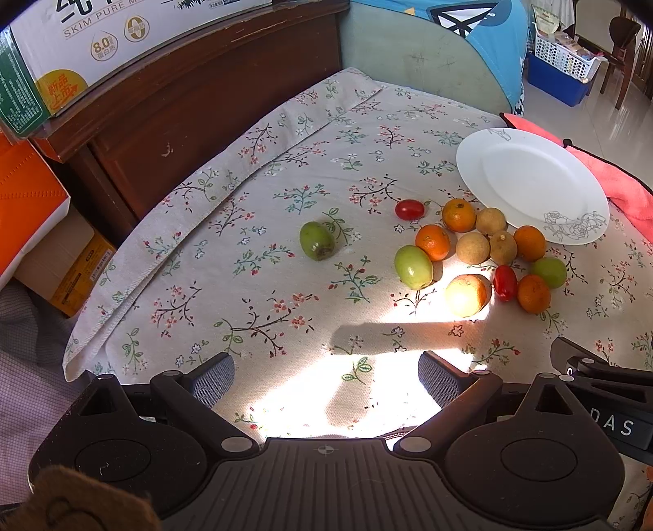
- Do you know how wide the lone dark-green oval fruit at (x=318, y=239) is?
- roughly 0.027 m
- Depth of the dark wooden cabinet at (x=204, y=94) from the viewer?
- roughly 0.262 m
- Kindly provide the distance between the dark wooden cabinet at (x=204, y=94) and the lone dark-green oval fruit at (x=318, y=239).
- roughly 0.208 m
